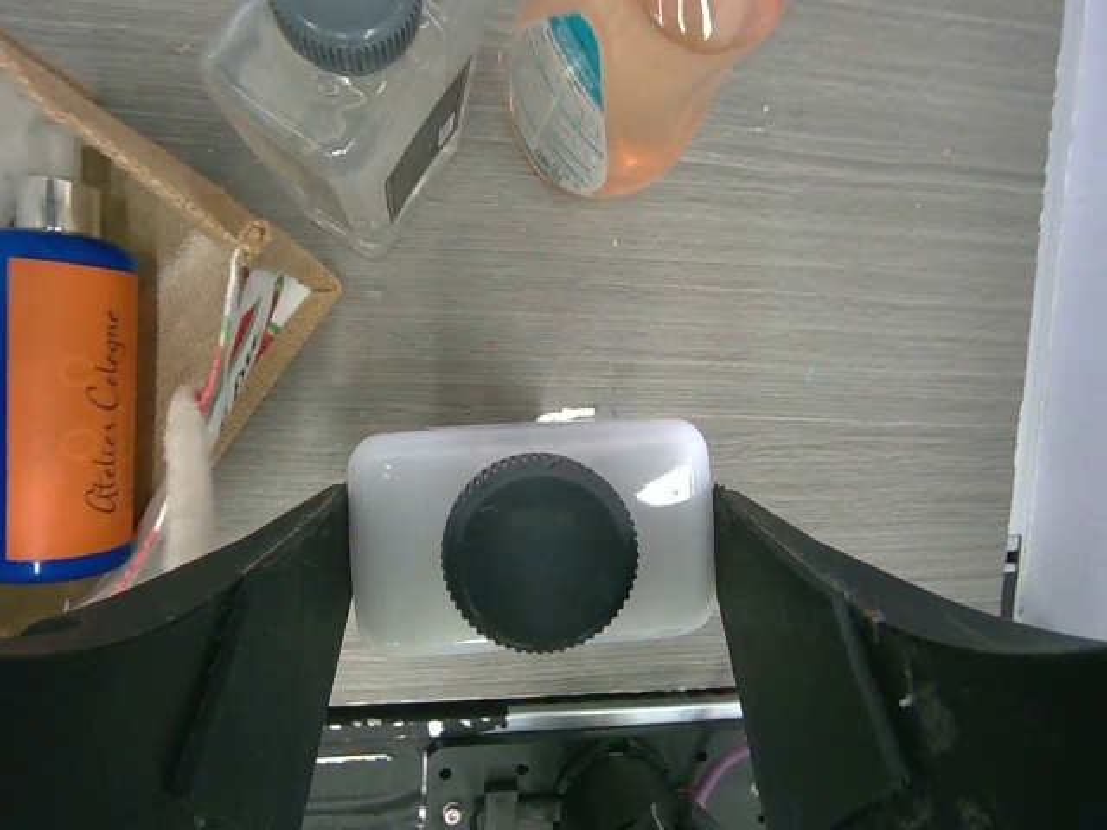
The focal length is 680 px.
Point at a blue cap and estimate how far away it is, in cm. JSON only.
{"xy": [348, 35], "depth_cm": 15.1}
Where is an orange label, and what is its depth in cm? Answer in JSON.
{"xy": [71, 312], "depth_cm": 25.9}
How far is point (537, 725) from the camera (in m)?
0.36
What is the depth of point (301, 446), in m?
0.33
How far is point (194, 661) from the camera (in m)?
0.08
